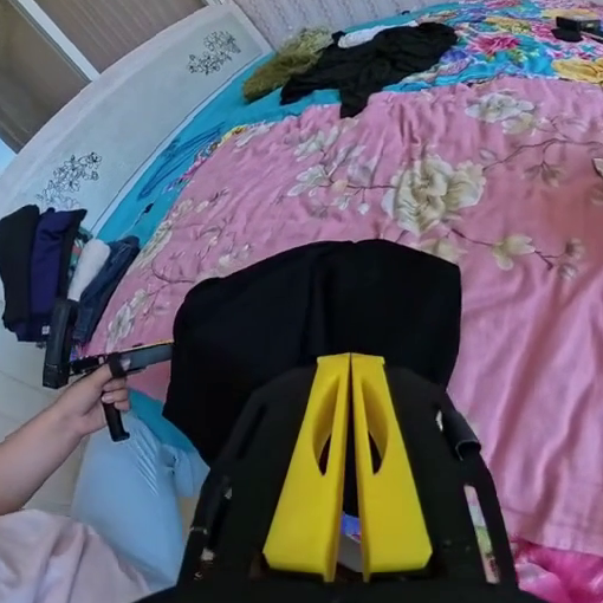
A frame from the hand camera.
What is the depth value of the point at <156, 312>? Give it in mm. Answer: 703 millimetres
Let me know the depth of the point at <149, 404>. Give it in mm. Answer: 632 millimetres
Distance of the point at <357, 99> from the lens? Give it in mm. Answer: 806 millimetres
